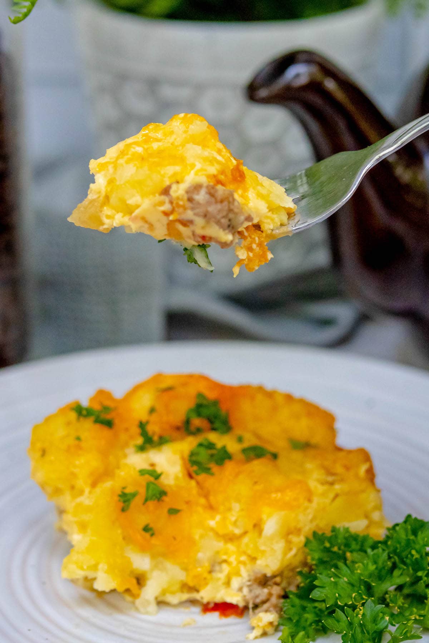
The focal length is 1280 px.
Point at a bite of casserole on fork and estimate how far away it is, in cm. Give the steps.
Pixel: (185, 193)
Opposite edges: (90, 168), (287, 220)
Apparent size = sqrt((287 - 90)^2 + (220 - 168)^2) = 204 px
Physical size: about 4.5 cm
Depth = focal length * physical size / apparent size = 1280 * 4.5 / 204 = 28.2 cm
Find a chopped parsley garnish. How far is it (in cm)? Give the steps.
Pixel: (208, 414)
Opposite edges: (186, 411), (229, 422)
Apparent size = sqrt((229 - 186)^2 + (422 - 411)^2) = 44 px
Physical size: about 1.2 cm
Depth = focal length * physical size / apparent size = 1280 * 1.2 / 44 = 34.9 cm
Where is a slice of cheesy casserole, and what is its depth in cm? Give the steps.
Pixel: (198, 491)
Opposite edges: (34, 478), (379, 501)
Apparent size = sqrt((379 - 34)^2 + (501 - 478)^2) = 346 px
Physical size: about 8.6 cm
Depth = focal length * physical size / apparent size = 1280 * 8.6 / 346 = 31.8 cm
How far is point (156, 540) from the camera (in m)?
0.310
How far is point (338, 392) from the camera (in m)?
0.408
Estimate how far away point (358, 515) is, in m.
0.319
